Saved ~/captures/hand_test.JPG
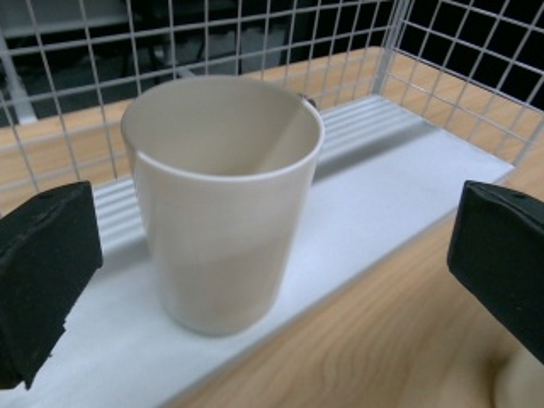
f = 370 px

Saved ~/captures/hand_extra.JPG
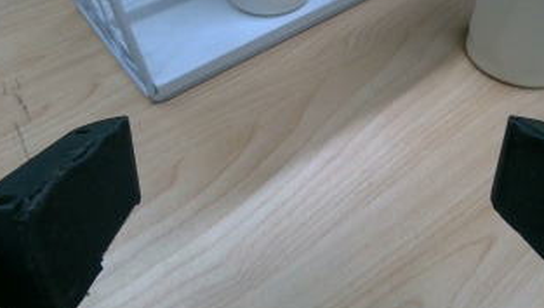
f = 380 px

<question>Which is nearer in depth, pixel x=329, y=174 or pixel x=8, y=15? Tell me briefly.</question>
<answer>Pixel x=329, y=174 is the nearer one.</answer>
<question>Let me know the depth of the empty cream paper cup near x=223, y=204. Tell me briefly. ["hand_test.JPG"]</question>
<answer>About 0.114 m.</answer>
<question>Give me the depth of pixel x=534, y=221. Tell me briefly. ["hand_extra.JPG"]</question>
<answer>Estimated at 0.074 m.</answer>
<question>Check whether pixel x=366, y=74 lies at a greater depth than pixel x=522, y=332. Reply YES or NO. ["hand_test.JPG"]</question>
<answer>YES</answer>
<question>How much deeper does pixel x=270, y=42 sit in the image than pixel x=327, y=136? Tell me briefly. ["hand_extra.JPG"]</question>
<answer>0.044 m more distance.</answer>
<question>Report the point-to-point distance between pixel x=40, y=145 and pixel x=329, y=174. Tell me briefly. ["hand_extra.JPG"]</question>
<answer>About 0.172 m, straight-line.</answer>
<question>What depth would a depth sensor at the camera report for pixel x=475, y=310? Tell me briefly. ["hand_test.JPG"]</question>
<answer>The depth is 0.225 m.</answer>
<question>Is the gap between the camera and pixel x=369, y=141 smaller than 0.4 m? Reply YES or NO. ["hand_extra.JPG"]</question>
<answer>YES</answer>
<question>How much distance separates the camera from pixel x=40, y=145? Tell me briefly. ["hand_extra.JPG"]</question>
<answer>Around 0.230 m.</answer>
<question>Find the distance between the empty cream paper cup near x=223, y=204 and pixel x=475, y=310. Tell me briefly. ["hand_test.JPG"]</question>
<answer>It comes to 0.185 m.</answer>
